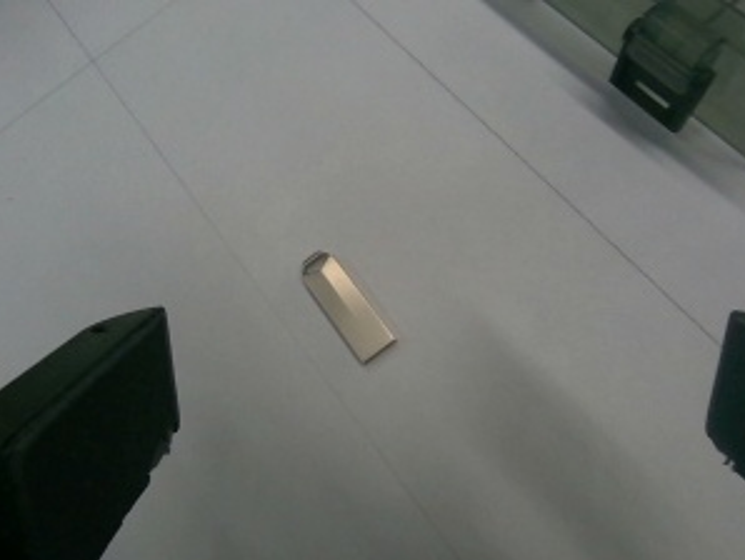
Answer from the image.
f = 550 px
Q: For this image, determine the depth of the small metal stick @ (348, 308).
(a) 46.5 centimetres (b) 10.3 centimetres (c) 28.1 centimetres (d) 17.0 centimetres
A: d
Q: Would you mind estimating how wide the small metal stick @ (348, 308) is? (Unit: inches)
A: 0.5 inches
